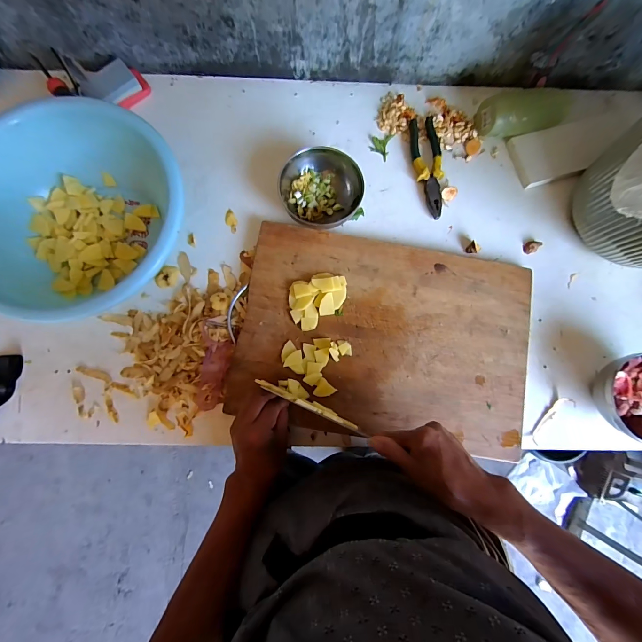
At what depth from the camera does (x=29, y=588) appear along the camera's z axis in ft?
3.895

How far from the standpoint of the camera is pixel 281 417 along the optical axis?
1.542 feet

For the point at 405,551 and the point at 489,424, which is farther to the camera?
the point at 489,424

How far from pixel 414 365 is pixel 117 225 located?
57.4cm

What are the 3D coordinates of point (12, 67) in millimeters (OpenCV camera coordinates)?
(-592, -487, 602)

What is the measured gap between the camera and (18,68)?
601 mm

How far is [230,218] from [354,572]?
0.542 meters

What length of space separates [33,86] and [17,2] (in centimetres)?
13.9

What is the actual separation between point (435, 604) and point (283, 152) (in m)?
0.663

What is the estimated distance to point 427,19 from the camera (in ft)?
1.692

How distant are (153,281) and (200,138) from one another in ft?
0.909

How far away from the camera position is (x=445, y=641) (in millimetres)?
210

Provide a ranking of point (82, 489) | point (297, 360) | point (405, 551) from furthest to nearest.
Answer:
1. point (82, 489)
2. point (297, 360)
3. point (405, 551)

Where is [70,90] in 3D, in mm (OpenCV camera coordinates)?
(-442, -406, 552)

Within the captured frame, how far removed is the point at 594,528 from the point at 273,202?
65.85 inches

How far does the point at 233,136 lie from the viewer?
0.588 meters

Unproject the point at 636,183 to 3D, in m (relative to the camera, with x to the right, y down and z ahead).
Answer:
(0.428, -0.186, 0.425)

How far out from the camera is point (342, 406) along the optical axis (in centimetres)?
50.2

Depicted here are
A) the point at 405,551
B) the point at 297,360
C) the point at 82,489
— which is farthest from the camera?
the point at 82,489

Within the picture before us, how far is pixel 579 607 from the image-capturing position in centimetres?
29.9

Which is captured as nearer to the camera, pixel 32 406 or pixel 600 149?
pixel 32 406

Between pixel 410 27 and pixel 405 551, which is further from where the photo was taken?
pixel 410 27

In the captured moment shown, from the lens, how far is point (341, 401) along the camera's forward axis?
19.83 inches
